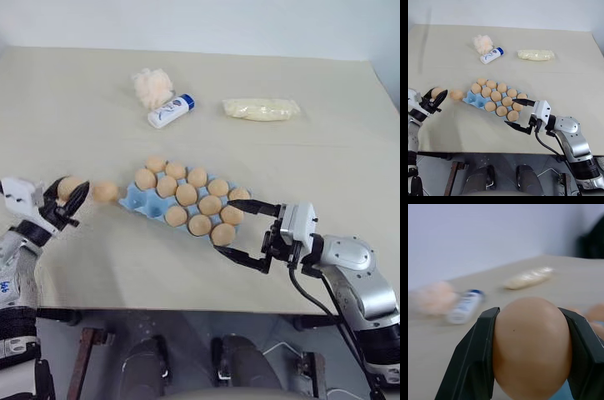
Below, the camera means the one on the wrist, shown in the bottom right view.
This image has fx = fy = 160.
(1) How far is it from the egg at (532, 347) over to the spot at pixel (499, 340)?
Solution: 0.014 meters.
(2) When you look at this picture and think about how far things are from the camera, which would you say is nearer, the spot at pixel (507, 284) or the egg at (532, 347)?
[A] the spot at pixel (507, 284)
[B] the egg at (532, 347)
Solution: [B]
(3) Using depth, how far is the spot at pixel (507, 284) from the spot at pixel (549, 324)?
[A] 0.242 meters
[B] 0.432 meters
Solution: [B]
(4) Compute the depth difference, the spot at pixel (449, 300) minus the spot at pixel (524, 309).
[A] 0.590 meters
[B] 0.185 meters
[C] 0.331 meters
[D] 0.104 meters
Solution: [C]
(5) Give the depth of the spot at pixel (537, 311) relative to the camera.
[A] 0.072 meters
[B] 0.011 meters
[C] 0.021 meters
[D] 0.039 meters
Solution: [A]
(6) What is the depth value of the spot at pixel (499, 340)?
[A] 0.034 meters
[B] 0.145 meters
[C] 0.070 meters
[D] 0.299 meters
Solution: [C]
